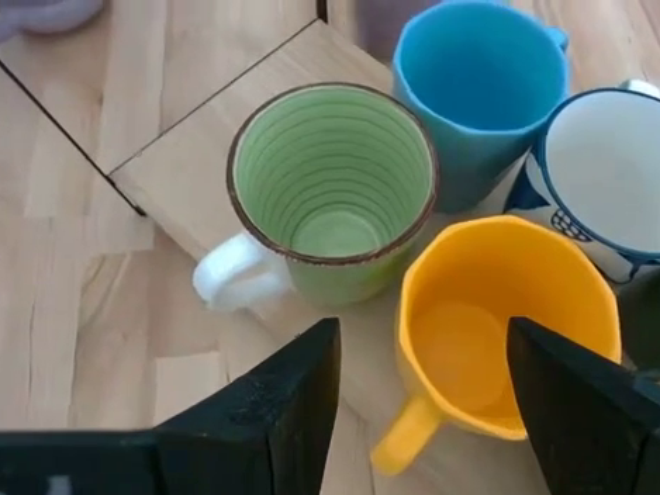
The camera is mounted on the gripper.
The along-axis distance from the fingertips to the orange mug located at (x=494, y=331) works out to 135 mm.
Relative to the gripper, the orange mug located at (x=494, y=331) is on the right.
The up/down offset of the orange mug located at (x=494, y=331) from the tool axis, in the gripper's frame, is 76 mm down.
